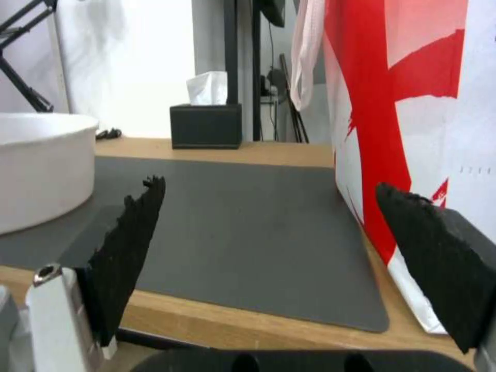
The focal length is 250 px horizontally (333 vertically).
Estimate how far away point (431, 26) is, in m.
0.163
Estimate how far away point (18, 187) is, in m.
0.335
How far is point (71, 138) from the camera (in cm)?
37.7
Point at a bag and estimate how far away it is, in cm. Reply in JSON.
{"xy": [411, 65], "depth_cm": 17.7}
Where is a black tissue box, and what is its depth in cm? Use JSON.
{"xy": [199, 127], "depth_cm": 73.7}
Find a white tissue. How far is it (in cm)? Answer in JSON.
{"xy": [207, 88], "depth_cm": 76.8}
